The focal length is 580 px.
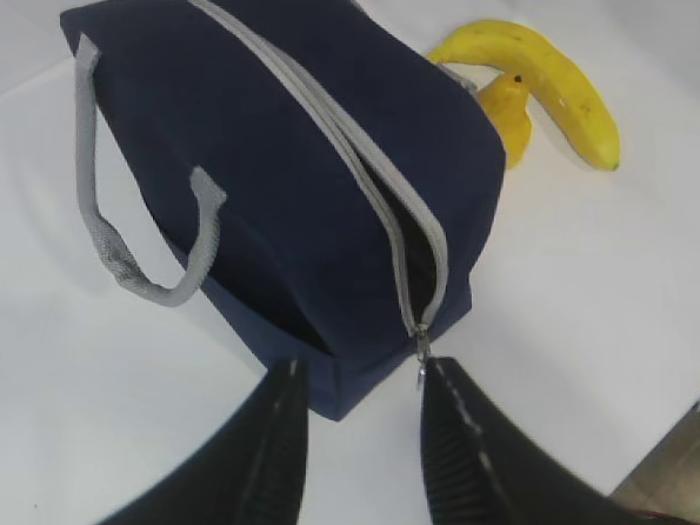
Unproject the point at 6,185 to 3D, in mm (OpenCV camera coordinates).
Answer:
(-286, -64, 487)

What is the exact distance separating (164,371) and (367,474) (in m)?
0.160

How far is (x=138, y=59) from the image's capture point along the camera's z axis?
0.260m

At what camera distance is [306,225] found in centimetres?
23.3

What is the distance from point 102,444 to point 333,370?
192 mm

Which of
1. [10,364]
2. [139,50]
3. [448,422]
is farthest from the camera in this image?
[10,364]

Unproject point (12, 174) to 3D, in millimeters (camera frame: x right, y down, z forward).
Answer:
(-284, -74, 492)

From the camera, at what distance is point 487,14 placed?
0.573m

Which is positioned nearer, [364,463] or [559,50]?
[364,463]

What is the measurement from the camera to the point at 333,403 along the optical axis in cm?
36.5

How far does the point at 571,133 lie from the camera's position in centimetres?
49.5

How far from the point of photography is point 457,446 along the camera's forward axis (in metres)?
0.087

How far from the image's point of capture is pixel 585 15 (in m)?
0.571

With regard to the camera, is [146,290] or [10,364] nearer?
[146,290]

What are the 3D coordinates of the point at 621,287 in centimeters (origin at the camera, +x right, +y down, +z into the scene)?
(20.8, 1.9, 44.5)

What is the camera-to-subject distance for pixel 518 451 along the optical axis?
8.2 cm

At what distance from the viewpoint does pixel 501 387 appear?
0.413m

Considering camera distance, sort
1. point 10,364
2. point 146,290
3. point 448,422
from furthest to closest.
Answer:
point 10,364
point 146,290
point 448,422

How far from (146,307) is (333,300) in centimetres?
23.9

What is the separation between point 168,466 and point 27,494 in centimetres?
9.1

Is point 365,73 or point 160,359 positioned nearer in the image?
point 365,73

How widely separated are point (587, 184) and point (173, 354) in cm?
35.9

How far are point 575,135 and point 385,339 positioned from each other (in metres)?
0.297
